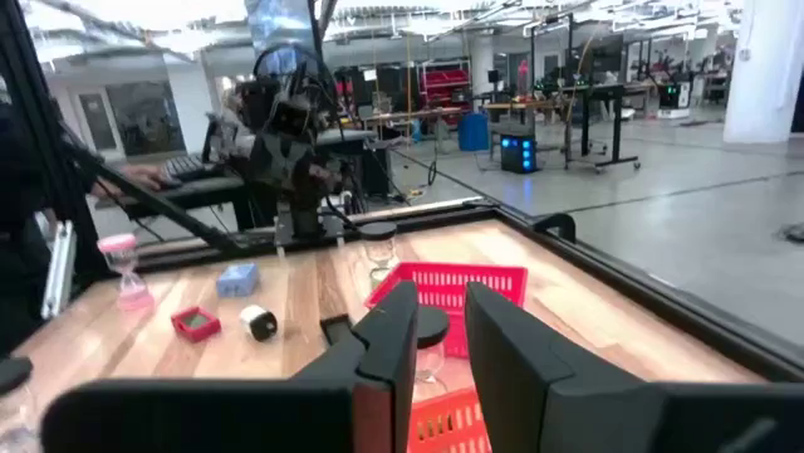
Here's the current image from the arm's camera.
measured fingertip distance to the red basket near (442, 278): 382 millimeters.
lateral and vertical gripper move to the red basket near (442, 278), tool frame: 37 millimeters to the right, 172 millimeters down.
